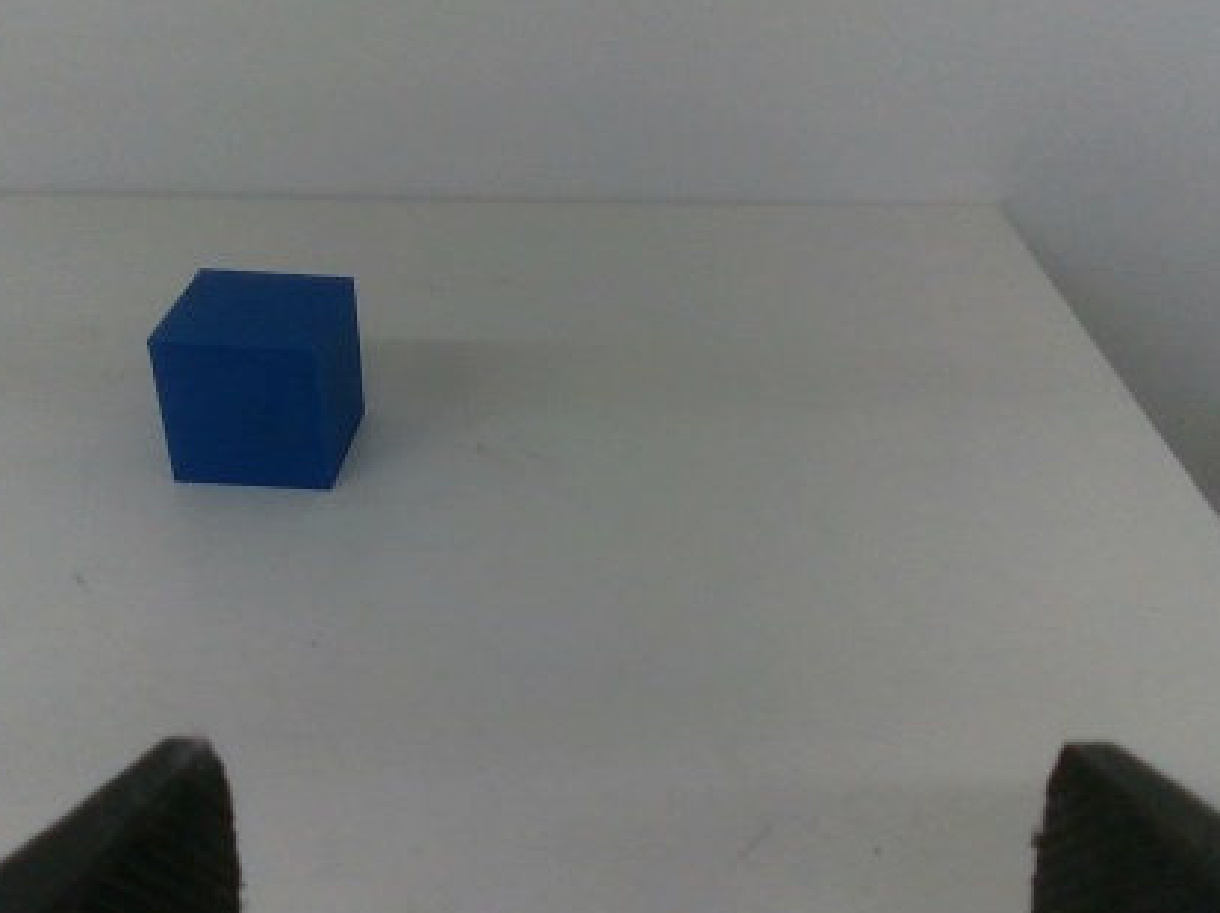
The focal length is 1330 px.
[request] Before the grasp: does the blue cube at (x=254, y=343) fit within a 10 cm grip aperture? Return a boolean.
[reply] true
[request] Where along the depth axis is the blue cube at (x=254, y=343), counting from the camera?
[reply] about 39.9 cm
